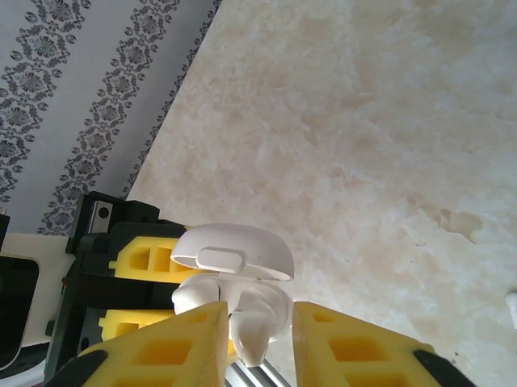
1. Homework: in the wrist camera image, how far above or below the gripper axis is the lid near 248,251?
The lid near 248,251 is 0.5 cm up.
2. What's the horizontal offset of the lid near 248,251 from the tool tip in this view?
Should be 0.4 cm left.
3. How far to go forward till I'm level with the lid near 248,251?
Approx. 2.6 cm.
